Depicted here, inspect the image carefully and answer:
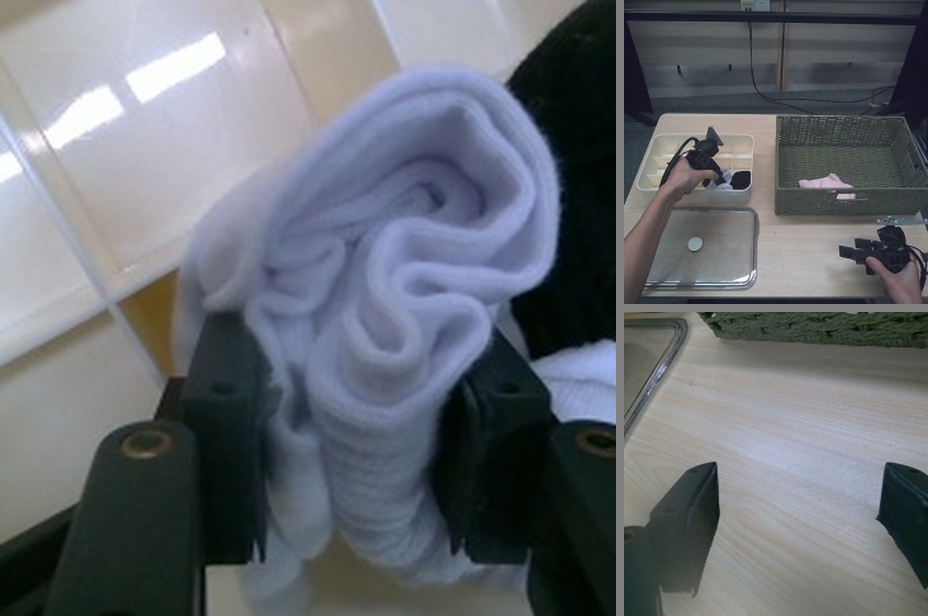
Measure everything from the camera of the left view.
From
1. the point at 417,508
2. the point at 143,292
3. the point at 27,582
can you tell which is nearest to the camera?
the point at 27,582

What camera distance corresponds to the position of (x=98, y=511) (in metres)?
0.059

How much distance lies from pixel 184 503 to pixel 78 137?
0.306ft

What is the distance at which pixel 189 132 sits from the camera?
133 mm

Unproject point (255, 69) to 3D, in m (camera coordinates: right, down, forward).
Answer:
(-0.012, -0.052, 0.135)

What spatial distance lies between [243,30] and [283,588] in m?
0.111

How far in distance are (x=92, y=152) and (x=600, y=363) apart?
0.104 meters

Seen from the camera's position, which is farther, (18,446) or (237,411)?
(18,446)

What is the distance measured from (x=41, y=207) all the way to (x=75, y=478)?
6.1 cm

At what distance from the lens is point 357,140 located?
0.240 feet

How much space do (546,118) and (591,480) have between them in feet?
0.185

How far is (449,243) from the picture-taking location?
0.253 ft

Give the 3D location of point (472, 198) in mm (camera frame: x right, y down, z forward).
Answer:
(21, -14, 79)

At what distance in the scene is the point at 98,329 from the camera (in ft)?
0.440

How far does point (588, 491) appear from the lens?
6.3cm

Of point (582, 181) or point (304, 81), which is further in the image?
point (304, 81)

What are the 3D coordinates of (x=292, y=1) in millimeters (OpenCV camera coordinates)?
(-4, -67, 134)

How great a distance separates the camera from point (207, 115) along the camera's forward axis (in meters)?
0.134

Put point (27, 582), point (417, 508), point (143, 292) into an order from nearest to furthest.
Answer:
point (27, 582) < point (417, 508) < point (143, 292)

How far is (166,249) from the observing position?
5.21 inches

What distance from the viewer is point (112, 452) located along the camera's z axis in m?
0.067

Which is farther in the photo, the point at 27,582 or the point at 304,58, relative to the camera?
the point at 304,58
